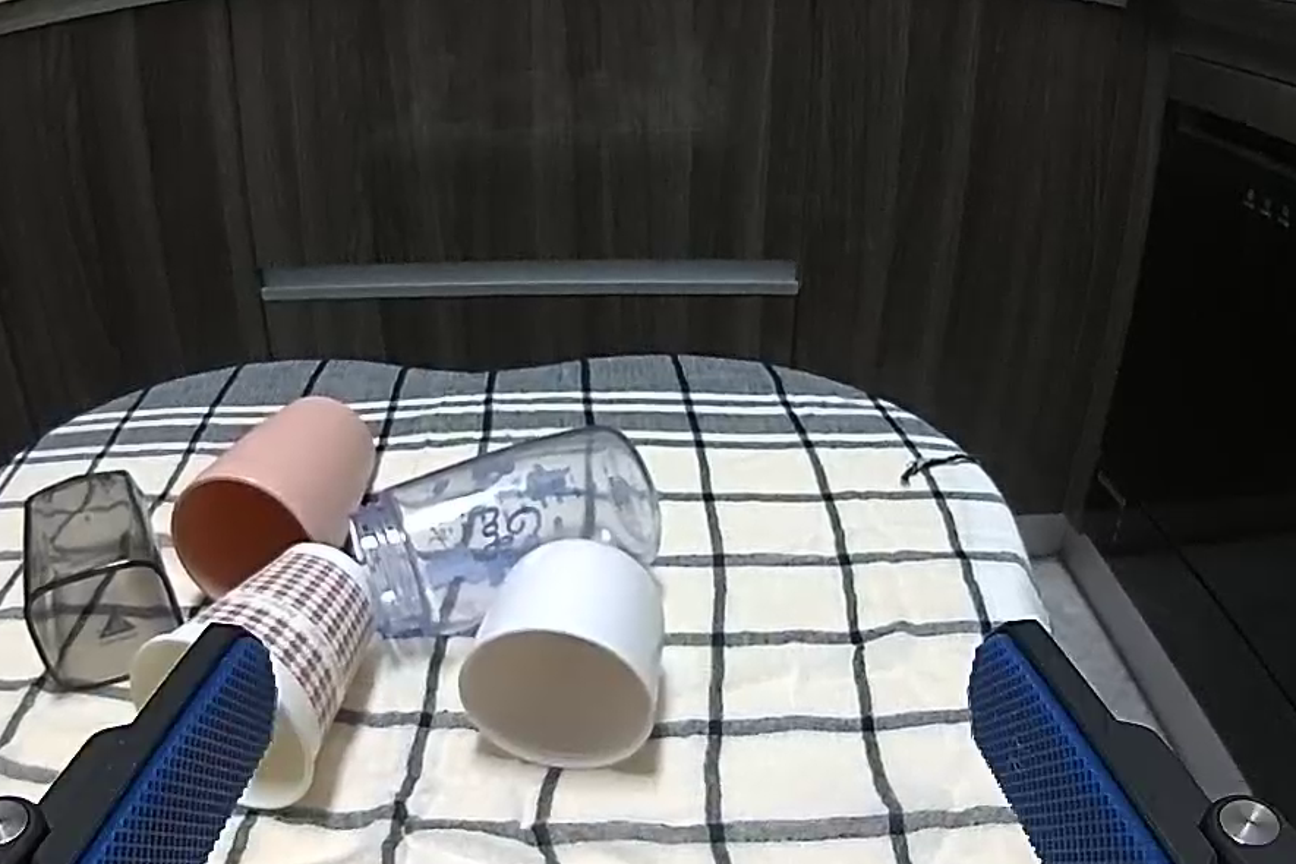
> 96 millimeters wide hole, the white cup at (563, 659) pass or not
Yes
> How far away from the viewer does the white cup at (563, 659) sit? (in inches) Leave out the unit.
11.4
